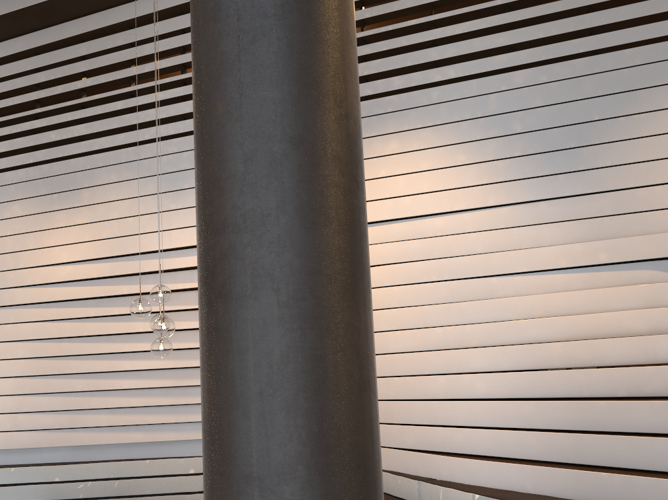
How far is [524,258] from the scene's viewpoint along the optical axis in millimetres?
4361

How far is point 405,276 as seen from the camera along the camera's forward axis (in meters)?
4.64

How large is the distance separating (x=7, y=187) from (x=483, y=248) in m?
4.81

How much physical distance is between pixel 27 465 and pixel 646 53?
6.54 m

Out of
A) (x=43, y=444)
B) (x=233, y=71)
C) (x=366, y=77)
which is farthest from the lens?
(x=43, y=444)

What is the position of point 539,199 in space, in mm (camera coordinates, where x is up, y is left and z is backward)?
(373, -1546, -4472)

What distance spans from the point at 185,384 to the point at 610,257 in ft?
12.8

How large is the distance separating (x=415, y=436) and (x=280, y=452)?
11.0ft

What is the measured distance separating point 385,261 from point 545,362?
4.89 ft

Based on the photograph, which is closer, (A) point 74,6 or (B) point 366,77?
(B) point 366,77

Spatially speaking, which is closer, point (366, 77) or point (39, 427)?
point (366, 77)

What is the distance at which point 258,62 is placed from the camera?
1.19 meters

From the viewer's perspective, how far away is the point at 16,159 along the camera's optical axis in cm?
611

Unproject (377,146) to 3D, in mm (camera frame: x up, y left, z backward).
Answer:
(847, -356, -4923)

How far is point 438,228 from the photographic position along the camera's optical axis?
4659mm

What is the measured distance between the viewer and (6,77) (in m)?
6.54

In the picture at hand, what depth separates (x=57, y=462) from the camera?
572 cm

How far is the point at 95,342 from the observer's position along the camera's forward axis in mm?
5663

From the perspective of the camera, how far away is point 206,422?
1.13 meters

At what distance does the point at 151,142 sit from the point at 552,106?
142 inches

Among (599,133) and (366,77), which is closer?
(599,133)

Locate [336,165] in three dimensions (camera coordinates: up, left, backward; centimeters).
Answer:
(17, 0, -119)

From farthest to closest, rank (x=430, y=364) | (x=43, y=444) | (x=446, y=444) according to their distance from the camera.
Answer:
(x=43, y=444) > (x=430, y=364) > (x=446, y=444)
